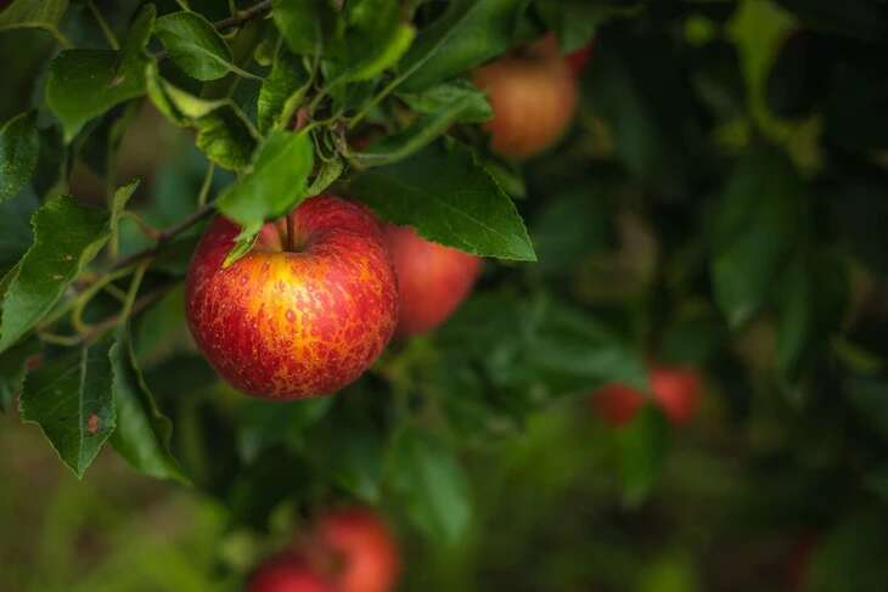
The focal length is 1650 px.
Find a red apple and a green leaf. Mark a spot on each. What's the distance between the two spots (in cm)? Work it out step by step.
Red apple: at (293, 300), depth ≈ 57.9 cm
Green leaf: at (448, 203), depth ≈ 59.4 cm
Offset in the image plane ≈ 6.5 cm
Depth offset = 59.4 - 57.9 = 1.5 cm
Straight-line distance = sqrt(offset in the image plane^2 + depth offset^2) = sqrt(6.5^2 + 1.5^2) = 6.7 cm
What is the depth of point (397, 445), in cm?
88.1
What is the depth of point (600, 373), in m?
0.849
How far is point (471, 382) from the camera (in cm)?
84.0
